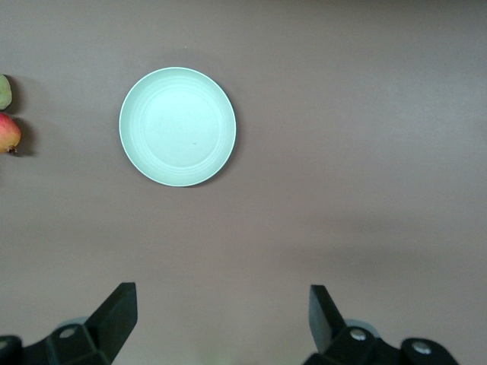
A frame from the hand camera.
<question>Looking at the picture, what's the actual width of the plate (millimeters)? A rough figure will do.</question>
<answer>226</answer>
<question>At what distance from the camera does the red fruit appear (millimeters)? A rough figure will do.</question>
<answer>557</answer>
